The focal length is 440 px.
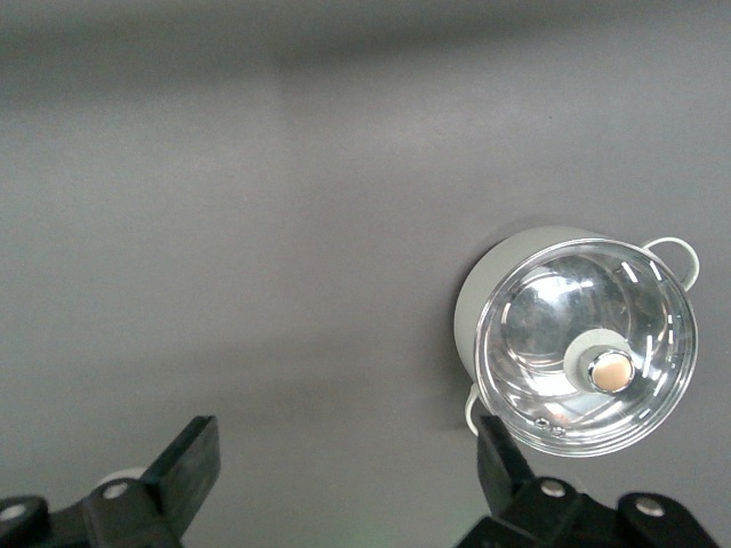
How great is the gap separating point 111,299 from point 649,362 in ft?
2.266

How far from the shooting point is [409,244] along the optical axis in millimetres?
586

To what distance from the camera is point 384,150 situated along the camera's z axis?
0.565 meters

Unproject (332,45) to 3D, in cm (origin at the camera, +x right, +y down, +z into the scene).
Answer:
(-4.4, -28.5, 54.3)

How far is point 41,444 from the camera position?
25.31 inches

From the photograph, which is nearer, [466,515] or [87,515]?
[87,515]

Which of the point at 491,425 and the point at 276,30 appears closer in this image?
the point at 491,425

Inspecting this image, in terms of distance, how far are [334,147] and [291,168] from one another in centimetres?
6.1

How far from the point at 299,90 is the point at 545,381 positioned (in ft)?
1.597

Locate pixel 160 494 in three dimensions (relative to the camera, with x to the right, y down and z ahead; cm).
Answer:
(-5.5, 5.8, 11.5)

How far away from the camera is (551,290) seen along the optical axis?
1.810 feet

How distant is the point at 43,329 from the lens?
61.1 cm

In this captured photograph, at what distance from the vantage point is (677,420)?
628 mm

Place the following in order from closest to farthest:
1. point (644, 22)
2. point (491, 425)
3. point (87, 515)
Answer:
1. point (87, 515)
2. point (491, 425)
3. point (644, 22)

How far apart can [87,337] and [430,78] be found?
0.579m

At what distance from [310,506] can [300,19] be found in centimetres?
67.1

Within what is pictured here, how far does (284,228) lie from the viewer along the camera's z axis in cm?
58.3

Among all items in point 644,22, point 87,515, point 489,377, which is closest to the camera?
point 87,515

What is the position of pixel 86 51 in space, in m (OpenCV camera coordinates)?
(-0.353, -0.280, 0.547)

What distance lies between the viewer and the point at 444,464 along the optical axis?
2.112ft

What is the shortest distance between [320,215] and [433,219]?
14.8 centimetres

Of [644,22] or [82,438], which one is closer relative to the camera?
[644,22]

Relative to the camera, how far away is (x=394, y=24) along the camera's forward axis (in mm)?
538
